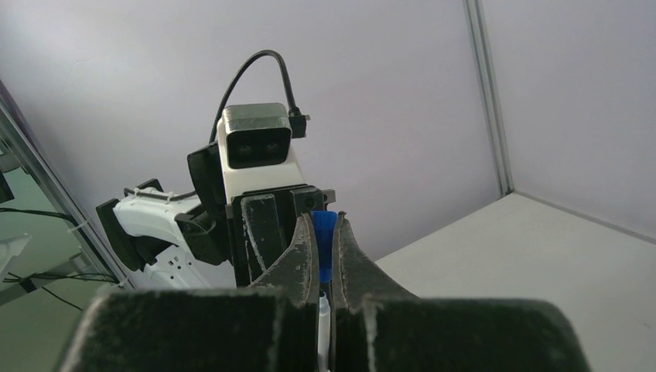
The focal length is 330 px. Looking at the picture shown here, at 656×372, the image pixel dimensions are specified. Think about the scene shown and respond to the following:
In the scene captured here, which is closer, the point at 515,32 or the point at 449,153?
the point at 515,32

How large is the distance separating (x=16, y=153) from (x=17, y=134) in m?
0.037

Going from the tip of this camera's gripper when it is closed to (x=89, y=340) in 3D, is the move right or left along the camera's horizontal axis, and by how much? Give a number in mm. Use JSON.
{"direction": "left", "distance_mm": 21}

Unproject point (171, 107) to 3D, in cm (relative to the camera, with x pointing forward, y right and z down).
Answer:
(70.5, -33.9, -16.7)

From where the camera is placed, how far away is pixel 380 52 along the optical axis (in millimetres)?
792

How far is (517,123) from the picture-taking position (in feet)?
2.788

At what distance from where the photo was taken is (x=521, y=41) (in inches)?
29.13

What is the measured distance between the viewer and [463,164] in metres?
0.936

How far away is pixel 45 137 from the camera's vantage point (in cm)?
66.1

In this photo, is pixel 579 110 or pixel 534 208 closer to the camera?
pixel 579 110

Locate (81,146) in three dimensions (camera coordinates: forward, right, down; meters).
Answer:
(0.682, -0.515, -0.081)

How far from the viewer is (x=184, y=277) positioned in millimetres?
519

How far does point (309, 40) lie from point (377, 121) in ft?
0.819

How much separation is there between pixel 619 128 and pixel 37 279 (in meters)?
1.205

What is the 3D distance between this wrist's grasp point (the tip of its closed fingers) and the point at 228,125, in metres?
0.098

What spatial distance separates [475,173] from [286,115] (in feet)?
2.818

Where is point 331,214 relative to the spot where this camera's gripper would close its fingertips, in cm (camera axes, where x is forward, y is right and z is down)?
(-1.0, 0.2, -0.5)

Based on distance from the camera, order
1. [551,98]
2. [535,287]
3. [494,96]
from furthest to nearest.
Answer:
[494,96]
[551,98]
[535,287]

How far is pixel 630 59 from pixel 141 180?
95.8 centimetres

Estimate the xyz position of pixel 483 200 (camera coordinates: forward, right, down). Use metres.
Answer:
(0.987, 0.454, 0.042)

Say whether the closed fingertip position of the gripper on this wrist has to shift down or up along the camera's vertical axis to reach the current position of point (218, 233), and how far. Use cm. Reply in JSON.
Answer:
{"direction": "down", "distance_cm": 3.0}

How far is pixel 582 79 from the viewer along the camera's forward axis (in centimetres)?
64.7

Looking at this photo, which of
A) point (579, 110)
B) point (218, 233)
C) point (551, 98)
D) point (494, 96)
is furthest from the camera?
point (494, 96)

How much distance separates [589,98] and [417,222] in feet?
1.589

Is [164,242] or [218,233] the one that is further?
[164,242]

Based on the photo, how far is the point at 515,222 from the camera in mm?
814

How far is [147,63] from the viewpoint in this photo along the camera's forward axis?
2.206ft
